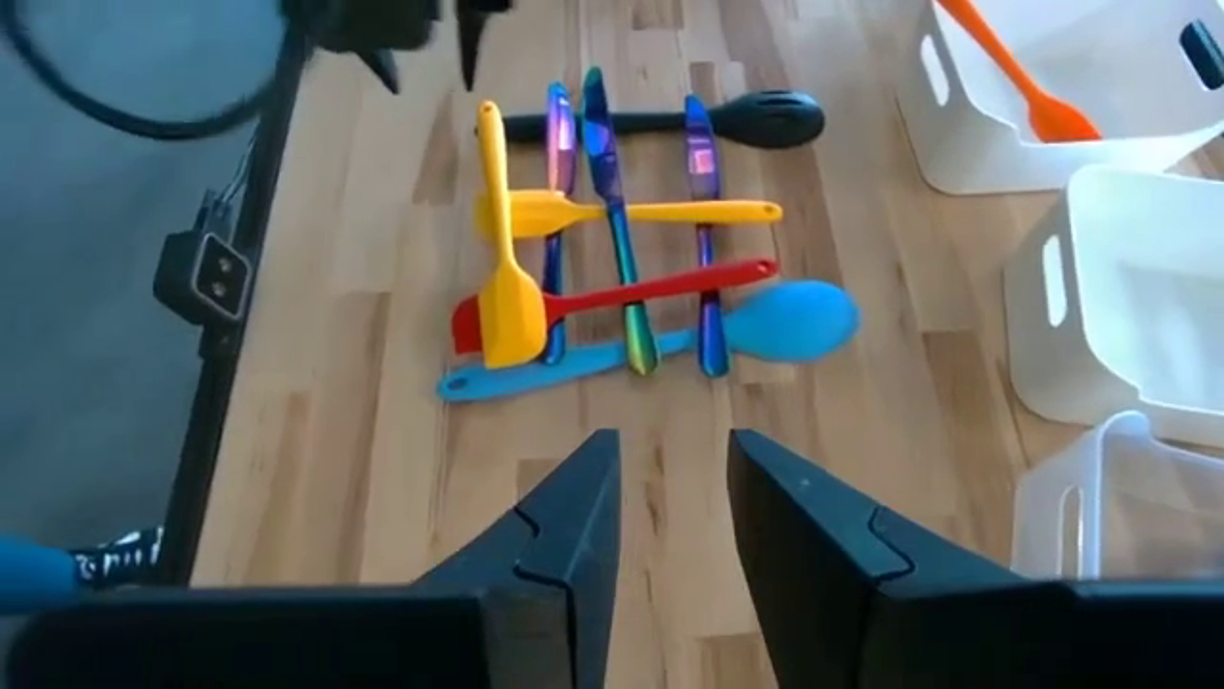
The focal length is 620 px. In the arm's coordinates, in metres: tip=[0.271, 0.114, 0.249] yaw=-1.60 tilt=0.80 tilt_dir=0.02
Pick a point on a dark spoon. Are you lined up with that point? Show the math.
Dark spoon: at (767, 121)
Spot straight below the gripper: (665, 576)
Error right in the image ≈ 0.086 m
Error up in the image ≈ 0.321 m
Image right, in the arm's axes = (cos(yaw), sin(yaw)) = (cos(-1.60), sin(-1.60)) = (-0.029, -1.000)
Image up, in the arm's axes = (-sin(yaw), cos(yaw)) = (1.000, -0.029)
Move = error right * image right + error up * image up = 0.086 * (-0.029, -1.000) + 0.321 * (1.000, -0.029) = (0.319, -0.095) m
Target = tip + move = (0.271, 0.114) + (0.319, -0.095) = (0.590, 0.019) m
Distance to move = sqrt(0.319^2 + (-0.095)^2) = 0.333 m
Lined up (within 0.02 m)? 0.333 >= 0.02, so no
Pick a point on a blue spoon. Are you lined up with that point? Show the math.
Blue spoon: at (794, 320)
Spot straight below the gripper: (665, 576)
Error right in the image ≈ 0.088 m
Error up in the image ≈ 0.156 m
Image right, in the arm's axes = (cos(yaw), sin(yaw)) = (cos(-1.60), sin(-1.60)) = (-0.029, -1.000)
Image up, in the arm's axes = (-sin(yaw), cos(yaw)) = (1.000, -0.029)
Move = error right * image right + error up * image up = 0.088 * (-0.029, -1.000) + 0.156 * (1.000, -0.029) = (0.153, -0.093) m
Target = tip + move = (0.271, 0.114) + (0.153, -0.093) = (0.424, 0.021) m
Distance to move = sqrt(0.153^2 + (-0.093)^2) = 0.179 m
Lined up (within 0.02 m)? 0.179 >= 0.02, so no
